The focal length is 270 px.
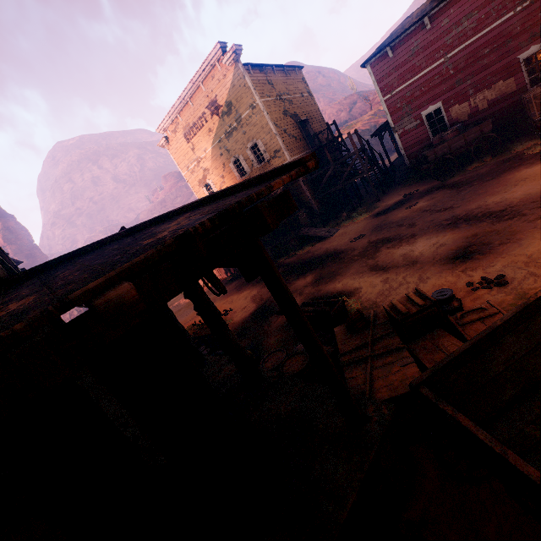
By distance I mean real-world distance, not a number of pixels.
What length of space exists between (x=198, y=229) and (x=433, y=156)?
15.2m

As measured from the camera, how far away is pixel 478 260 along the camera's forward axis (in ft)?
20.7

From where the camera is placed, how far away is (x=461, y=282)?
5.93 metres

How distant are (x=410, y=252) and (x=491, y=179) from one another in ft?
17.2

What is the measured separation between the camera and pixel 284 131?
59.5ft

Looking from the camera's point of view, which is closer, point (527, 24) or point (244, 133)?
point (527, 24)

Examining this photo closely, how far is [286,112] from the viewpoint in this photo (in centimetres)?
1889

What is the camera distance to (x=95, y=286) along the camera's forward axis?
1244mm

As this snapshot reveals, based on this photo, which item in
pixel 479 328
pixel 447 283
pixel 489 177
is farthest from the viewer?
pixel 489 177

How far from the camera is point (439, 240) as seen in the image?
821cm

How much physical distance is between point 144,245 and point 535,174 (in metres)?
12.0

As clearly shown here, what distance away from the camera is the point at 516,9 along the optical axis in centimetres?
1136

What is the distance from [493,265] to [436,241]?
2.46 metres

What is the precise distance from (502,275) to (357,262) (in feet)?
16.0

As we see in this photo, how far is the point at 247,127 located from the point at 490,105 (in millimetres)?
13413

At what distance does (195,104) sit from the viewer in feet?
63.9

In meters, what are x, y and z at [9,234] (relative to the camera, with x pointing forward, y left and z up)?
(69.50, 67.00, 9.23)

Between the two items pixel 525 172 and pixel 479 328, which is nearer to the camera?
pixel 479 328

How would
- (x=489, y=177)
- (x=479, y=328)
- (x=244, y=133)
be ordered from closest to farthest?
1. (x=479, y=328)
2. (x=489, y=177)
3. (x=244, y=133)

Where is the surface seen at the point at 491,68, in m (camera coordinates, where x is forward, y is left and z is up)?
(12.56, -10.27, 9.36)

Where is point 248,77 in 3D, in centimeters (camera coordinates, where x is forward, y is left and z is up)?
(1664, 133, 1188)

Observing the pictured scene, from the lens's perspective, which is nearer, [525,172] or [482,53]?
[525,172]

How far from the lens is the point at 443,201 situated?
35.8 feet
